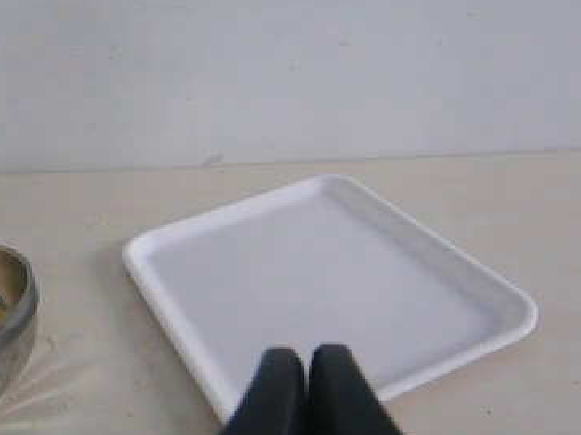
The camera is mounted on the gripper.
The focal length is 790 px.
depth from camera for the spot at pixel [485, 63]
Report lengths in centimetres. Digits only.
63.2
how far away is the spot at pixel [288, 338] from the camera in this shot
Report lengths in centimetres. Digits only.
48.2
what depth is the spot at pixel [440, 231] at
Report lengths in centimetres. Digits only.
57.3
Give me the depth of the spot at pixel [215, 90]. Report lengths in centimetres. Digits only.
68.9
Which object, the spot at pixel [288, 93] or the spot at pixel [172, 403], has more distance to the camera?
spot at pixel [288, 93]
